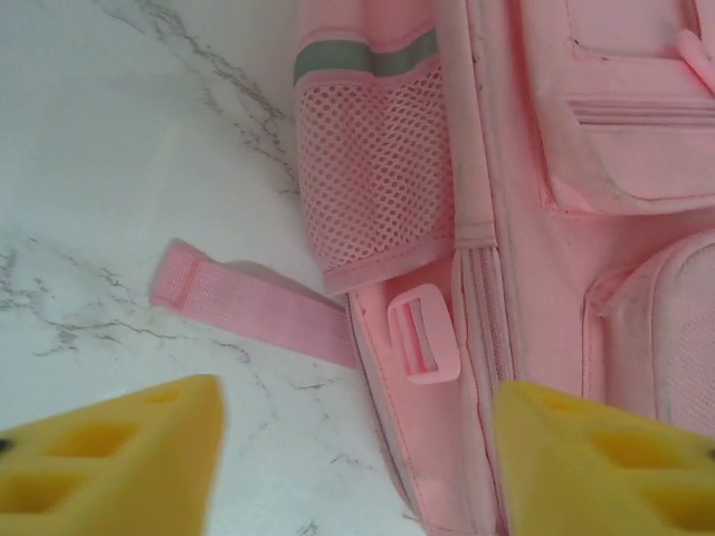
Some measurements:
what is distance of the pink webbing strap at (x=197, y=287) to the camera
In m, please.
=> 0.185
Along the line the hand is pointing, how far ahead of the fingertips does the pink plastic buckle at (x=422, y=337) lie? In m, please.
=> 0.057
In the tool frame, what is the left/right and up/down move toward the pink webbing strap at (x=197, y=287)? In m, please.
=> 0.070 to the left; 0.026 down
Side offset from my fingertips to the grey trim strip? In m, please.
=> 0.014 to the left
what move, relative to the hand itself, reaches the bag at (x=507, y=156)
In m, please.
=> 0.048 to the right; 0.034 up; 0.076 forward
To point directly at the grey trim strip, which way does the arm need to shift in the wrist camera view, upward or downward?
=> up
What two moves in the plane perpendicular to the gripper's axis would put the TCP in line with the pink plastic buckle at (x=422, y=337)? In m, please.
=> 0.022 to the right; 0.026 down
